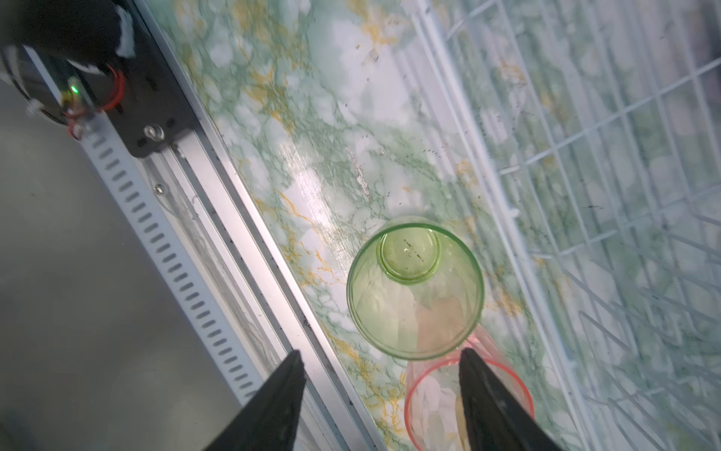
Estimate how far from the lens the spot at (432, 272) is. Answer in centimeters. Approx. 23.9 cm.
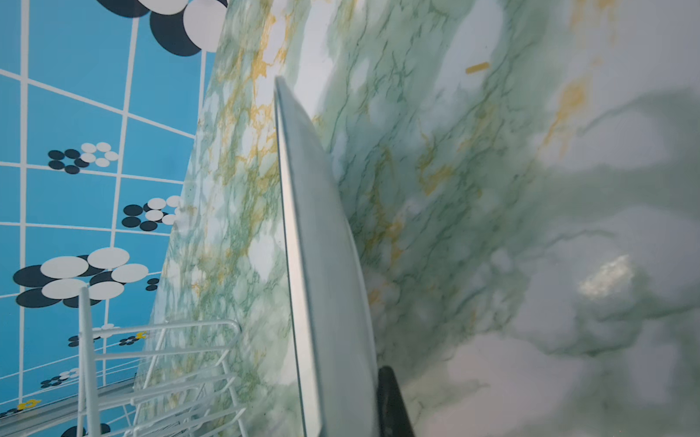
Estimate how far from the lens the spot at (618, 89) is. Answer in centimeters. Approx. 8.8 cm.
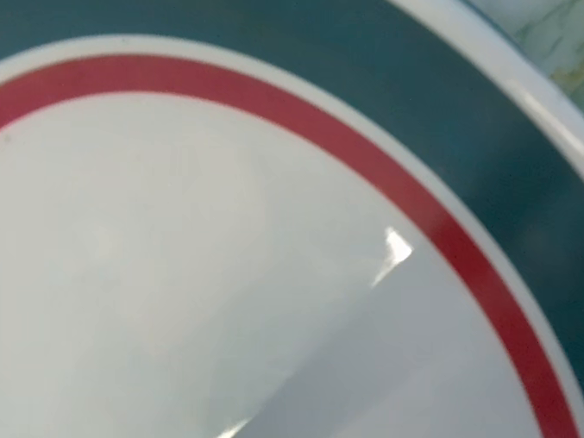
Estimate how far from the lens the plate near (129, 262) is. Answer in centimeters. Approx. 10.8 cm.
